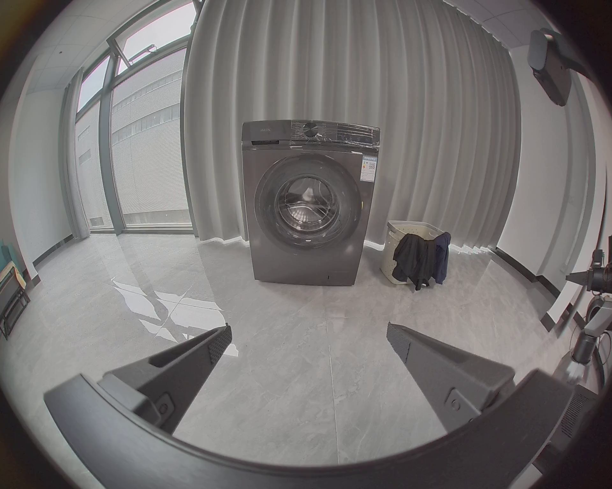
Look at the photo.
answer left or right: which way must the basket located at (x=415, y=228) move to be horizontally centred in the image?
Left.

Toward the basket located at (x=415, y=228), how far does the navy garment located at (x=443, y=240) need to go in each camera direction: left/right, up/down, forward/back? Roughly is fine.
Left by 1 inch, up by 4 inches, forward by 10 inches.

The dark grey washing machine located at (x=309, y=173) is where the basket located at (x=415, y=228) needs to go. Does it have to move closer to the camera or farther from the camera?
Closer.

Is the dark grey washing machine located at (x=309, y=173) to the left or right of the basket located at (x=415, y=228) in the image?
Left.

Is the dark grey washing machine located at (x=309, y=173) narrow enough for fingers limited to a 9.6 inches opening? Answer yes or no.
No.

